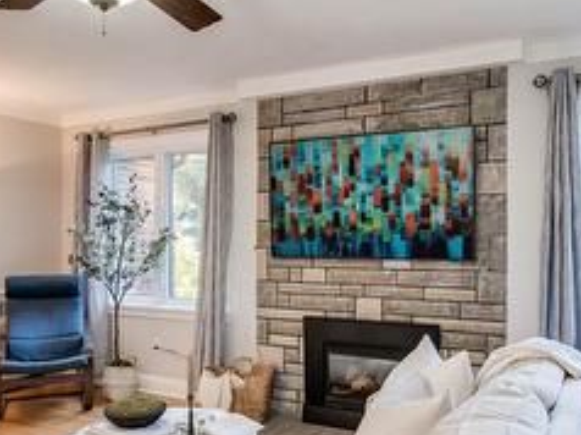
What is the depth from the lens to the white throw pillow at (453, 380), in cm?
212.1
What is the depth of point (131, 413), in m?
2.41
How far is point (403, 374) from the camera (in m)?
2.19
